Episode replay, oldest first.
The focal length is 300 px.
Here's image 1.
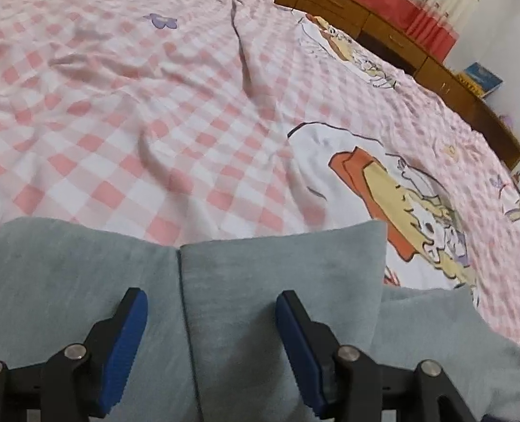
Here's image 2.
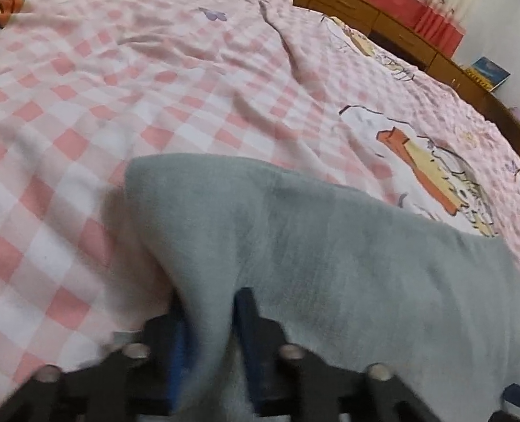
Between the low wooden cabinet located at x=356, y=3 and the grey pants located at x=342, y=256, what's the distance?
2.366 metres
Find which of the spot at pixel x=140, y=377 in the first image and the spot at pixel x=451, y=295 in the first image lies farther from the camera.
the spot at pixel x=451, y=295 in the first image
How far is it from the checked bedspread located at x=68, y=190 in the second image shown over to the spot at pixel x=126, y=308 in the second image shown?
0.061 metres
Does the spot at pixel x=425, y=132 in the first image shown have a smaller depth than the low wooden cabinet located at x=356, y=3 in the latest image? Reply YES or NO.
YES
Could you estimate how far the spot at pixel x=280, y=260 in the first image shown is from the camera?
0.146 metres
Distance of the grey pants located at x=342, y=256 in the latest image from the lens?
0.146 metres
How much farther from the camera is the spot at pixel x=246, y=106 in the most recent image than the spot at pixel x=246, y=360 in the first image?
0.098 metres
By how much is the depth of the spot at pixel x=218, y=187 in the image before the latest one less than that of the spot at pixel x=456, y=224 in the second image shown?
0.050 metres
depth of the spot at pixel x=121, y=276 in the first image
0.117 metres
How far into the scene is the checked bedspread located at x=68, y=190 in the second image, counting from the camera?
0.113 metres
